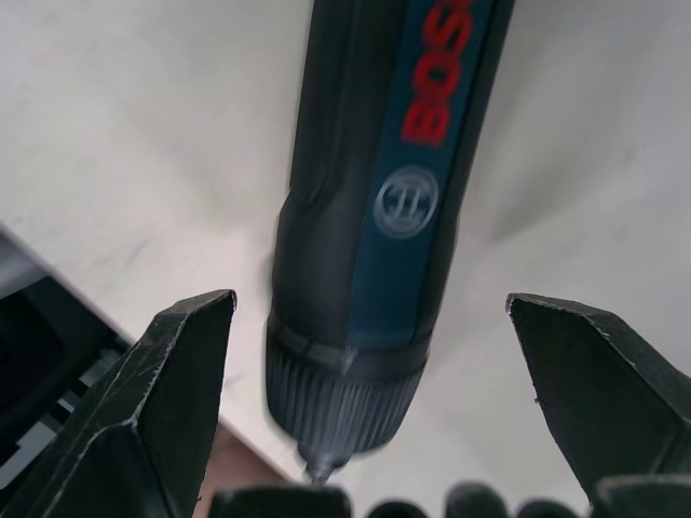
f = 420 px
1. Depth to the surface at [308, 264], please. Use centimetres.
Approx. 7.9 centimetres.
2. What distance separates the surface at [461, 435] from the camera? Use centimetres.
Approx. 11.0 centimetres.
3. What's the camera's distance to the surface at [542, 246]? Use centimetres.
Approx. 10.3 centimetres.
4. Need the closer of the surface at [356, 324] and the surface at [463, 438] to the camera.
The surface at [356, 324].
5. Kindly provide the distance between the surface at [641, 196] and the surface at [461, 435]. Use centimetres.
Approx. 7.3 centimetres.
